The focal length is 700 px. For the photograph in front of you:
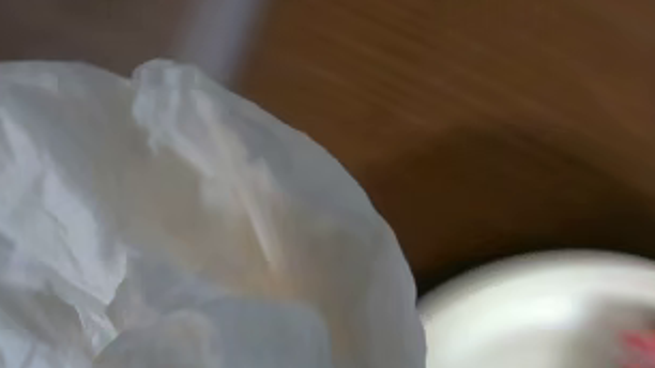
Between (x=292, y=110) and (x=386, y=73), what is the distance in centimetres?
4.7

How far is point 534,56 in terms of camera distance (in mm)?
328

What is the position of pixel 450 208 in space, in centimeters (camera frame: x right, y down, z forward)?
(5.7, 1.2, 32.7)

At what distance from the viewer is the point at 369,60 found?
0.330m

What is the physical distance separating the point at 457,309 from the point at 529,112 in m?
0.099

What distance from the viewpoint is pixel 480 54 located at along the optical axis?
1.077 ft

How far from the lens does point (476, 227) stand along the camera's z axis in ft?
1.071

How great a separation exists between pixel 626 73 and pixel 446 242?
4.41 inches

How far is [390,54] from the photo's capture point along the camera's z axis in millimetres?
329

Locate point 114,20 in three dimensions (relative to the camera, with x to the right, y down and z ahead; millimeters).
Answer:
(-101, -77, 330)

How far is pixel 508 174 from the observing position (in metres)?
0.327

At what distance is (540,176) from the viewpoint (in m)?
0.326

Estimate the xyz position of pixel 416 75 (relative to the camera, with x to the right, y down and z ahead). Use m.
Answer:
(0.041, -0.050, 0.329)

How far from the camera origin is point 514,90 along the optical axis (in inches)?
12.89

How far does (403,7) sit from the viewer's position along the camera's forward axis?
1.082 feet

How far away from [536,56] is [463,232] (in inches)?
3.42
